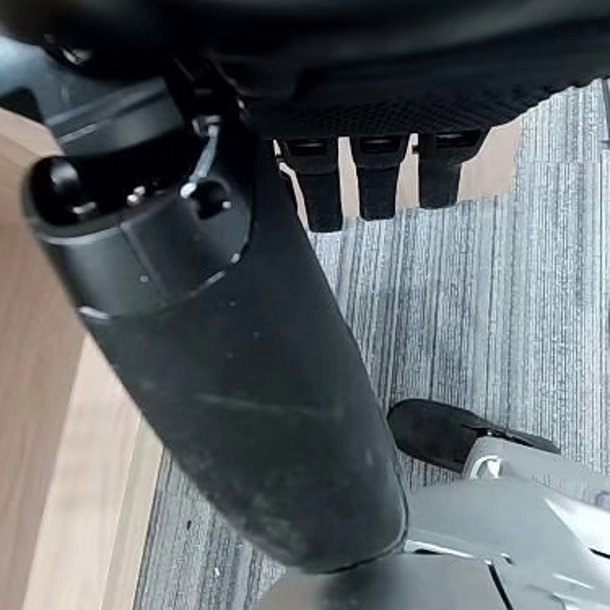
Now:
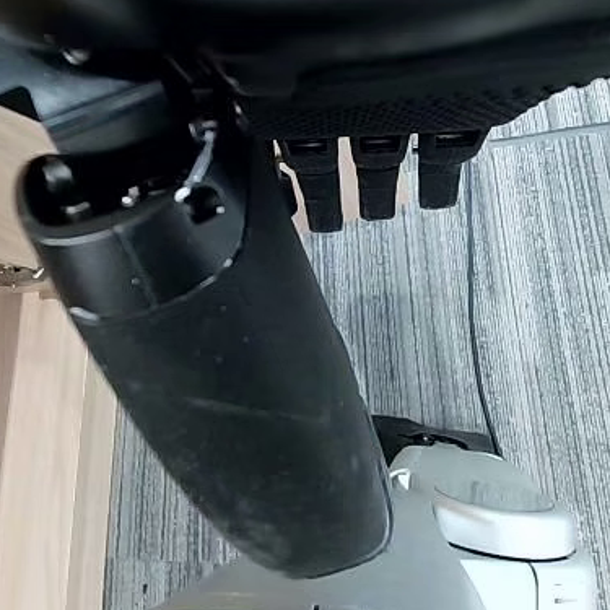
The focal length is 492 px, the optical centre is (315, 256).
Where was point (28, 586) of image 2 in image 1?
[84, 504]
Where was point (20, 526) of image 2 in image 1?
[83, 447]
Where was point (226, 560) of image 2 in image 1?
hidden
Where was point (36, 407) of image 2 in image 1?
hidden
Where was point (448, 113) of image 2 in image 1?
on the gripper
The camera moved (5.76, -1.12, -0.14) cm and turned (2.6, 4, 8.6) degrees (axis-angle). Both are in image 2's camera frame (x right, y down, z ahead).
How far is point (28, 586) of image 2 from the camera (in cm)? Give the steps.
In image 1: (84, 504)
Lens distortion: small
Without the rotation = (84, 504) rotated by (-2.6, -4, -8.6) degrees = (78, 579)
Shift in x = 78 − 28 = 50 px
Pixels from centre = 78 − 315 = -237 px
Depth = (focal length × move right − pixels from centre × move ahead) / shift = (492 × 5.76 − (-237) × (-0.14)) / 50 = (2833.92 − 33.18) / 50 = 2800.74 / 50 = 56.0 cm
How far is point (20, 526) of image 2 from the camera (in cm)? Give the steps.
In image 1: (83, 447)
Lens distortion: small
Without the rotation = (83, 447) rotated by (-2.6, -4, -8.6) degrees = (69, 518)
Shift in x = 69 − 20 = 49 px
Pixels from centre = 69 − 315 = -246 px
Depth = (focal length × move right − pixels from centre × move ahead) / shift = (492 × 5.76 − (-246) × (-0.14)) / 49 = (2833.92 − 34.44) / 49 = 2799.48 / 49 = 57.1 cm
